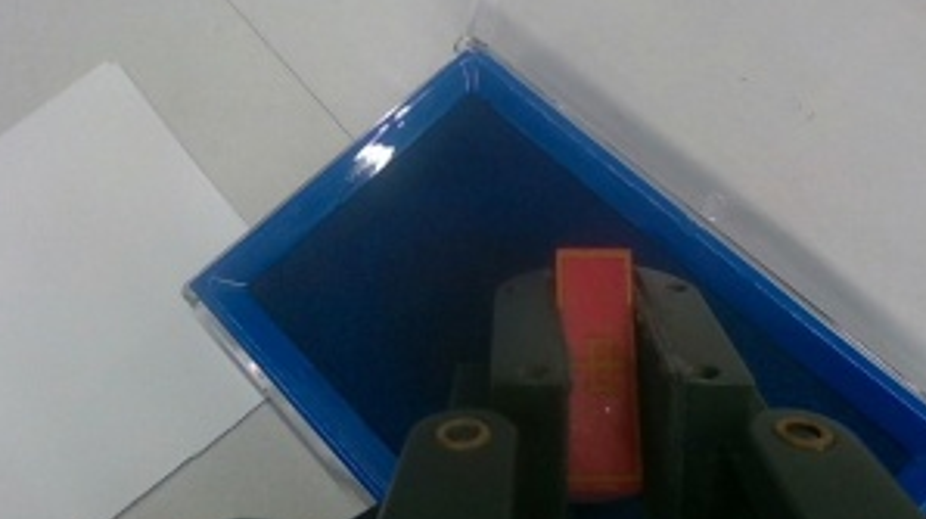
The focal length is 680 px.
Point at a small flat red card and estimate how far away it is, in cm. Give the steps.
Location: (598, 368)
Opposite edges: (594, 248), (602, 497)
Size in the image = √((602 − 594)² + (497 − 248)²) = 249 px
True size ≈ 3.5 cm
Distance = focal length × true size ÷ size in the image = 680 × 3.5 ÷ 249 = 9.6 cm
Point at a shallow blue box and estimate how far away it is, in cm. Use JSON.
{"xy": [386, 275], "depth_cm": 13.9}
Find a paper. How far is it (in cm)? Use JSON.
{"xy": [13, 321], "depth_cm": 15.8}
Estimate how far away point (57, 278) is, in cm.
16.1
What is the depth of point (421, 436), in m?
0.071
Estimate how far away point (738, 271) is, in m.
0.132
